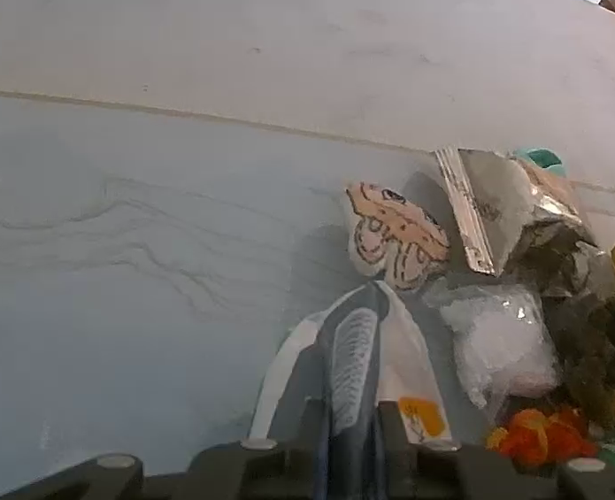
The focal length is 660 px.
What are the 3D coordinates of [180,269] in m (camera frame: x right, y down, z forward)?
(-0.049, 0.007, 0.254)

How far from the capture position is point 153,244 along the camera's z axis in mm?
257

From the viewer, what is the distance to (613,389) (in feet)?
0.770

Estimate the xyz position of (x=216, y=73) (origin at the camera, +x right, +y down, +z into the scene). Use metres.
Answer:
(-0.049, -0.093, 0.338)

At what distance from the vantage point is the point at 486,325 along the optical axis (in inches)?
10.07

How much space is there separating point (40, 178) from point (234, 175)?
0.087 meters

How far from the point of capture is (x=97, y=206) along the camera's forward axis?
0.261 m

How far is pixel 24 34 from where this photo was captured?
0.313 metres

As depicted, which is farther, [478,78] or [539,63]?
[539,63]

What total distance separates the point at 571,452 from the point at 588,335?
0.049 metres

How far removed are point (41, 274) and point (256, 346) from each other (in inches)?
3.36

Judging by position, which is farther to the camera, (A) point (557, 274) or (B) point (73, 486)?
(A) point (557, 274)

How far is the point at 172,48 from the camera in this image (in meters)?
0.340

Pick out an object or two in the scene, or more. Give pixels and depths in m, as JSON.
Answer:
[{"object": "dark blue label", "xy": [362, 340], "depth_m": 0.153}]

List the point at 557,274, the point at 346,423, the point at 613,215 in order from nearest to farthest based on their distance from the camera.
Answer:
1. the point at 346,423
2. the point at 557,274
3. the point at 613,215

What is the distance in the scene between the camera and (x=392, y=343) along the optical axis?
6.19 inches

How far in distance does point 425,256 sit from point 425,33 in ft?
0.771

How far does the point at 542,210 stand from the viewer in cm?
27.7
